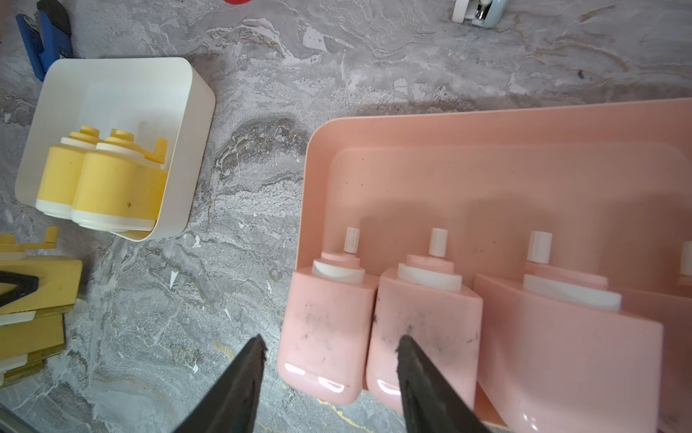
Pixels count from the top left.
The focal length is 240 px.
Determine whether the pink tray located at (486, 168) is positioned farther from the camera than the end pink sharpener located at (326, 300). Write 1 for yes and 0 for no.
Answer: 1
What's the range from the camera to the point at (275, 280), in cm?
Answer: It's 24.0 cm away.
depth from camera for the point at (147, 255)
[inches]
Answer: 11.5 in, roughly.
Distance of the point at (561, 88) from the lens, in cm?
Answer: It's 18.8 cm away.
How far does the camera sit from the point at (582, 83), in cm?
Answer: The point at (582, 83) sits about 18.5 cm away.
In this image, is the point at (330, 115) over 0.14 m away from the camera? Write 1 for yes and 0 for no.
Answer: 1
